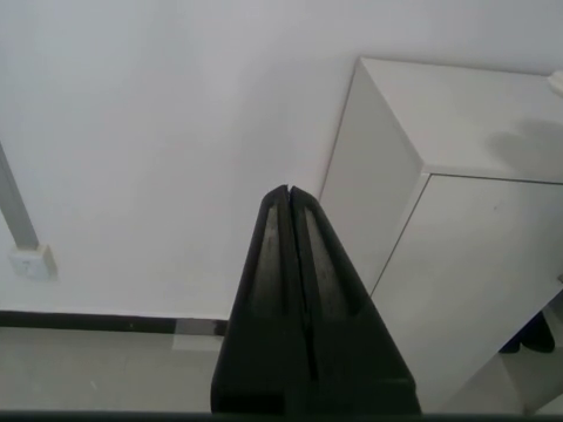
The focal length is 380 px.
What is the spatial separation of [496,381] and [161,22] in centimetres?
102.1

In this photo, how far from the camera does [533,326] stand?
0.764 m

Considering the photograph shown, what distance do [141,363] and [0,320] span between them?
379 millimetres

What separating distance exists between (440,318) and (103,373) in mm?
799

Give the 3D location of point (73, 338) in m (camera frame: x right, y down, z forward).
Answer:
(-0.540, 0.330, 0.963)

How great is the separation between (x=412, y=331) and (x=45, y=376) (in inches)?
33.89

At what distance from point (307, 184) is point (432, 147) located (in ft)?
1.151

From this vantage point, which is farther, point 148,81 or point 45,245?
point 45,245

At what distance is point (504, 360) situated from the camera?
94.4 cm

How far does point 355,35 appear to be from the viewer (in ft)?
1.833

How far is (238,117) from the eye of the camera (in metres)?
0.624

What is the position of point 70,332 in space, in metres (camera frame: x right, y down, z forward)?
(-0.552, 0.318, 0.972)

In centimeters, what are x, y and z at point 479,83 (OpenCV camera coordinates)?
(26.4, -17.1, 53.6)

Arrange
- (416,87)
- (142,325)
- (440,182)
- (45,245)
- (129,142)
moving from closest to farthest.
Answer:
(440,182), (416,87), (129,142), (45,245), (142,325)

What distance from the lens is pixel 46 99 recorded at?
1.894 ft

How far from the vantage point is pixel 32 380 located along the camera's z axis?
0.882m

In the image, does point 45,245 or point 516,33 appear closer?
point 516,33

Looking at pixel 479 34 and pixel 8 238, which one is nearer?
pixel 479 34

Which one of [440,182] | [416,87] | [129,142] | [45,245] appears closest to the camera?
[440,182]

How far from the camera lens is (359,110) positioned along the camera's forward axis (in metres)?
0.545

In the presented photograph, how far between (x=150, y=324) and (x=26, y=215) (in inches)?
16.42

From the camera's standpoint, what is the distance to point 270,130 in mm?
644

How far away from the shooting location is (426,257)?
1.421 ft
